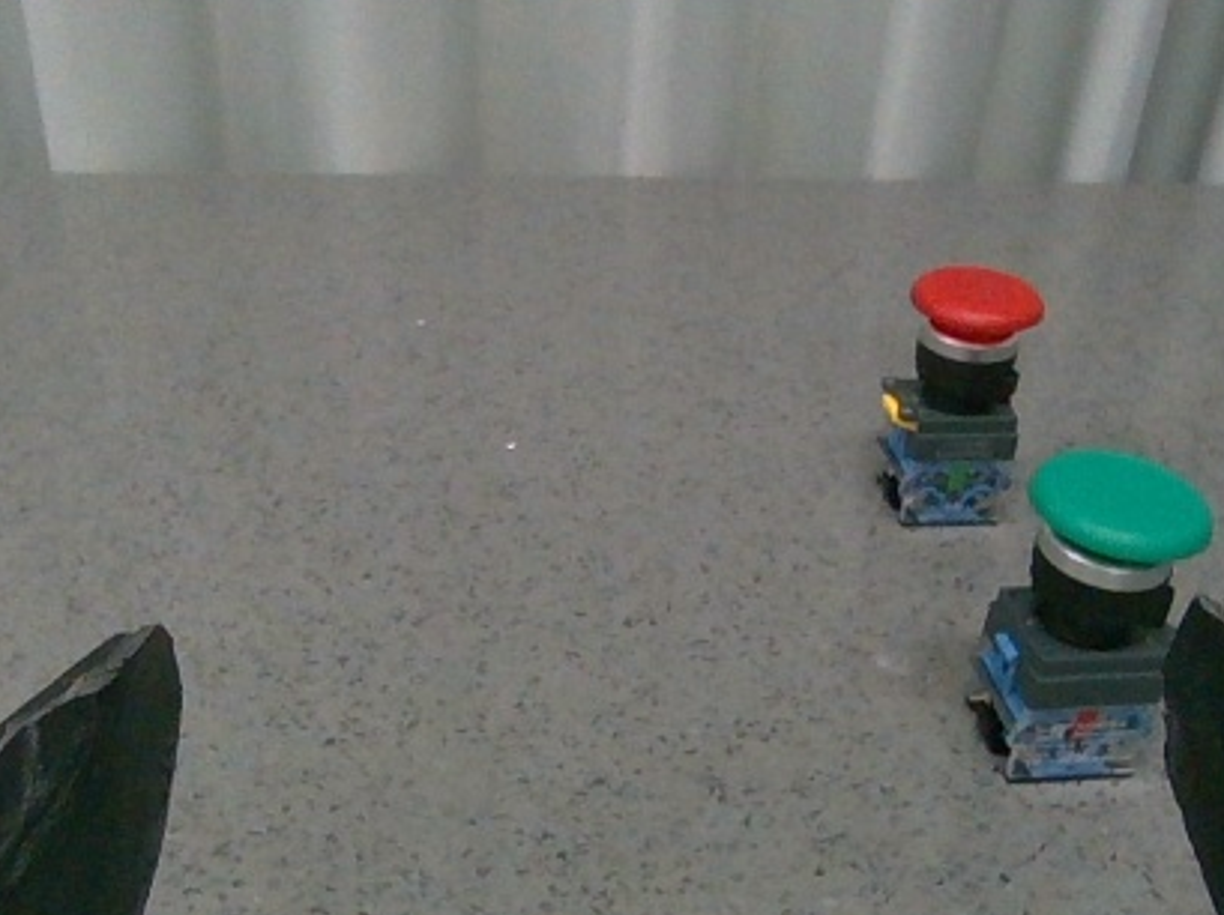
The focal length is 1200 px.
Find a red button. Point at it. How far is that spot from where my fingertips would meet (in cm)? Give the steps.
Where the fingertips would meet: at (661, 620), depth ≈ 10.2 cm
Red button: at (977, 303), depth ≈ 34.8 cm
Ahead = object depth - fingertip depth = 34.8 - 10.2 = 24.6 cm
Right of the fingertips ≈ 11.7 cm
Down from the fingertips ≈ -4.8 cm
Total distance = sqrt(ahead^2 + right^2 + down^2) = sqrt(24.6^2 + 11.7^2 + (-4.8)^2) = 27.7 cm
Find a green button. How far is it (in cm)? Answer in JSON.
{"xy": [1123, 506], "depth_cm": 25.9}
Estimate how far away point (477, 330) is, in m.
0.499
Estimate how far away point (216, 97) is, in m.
0.672
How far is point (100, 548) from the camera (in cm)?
36.5
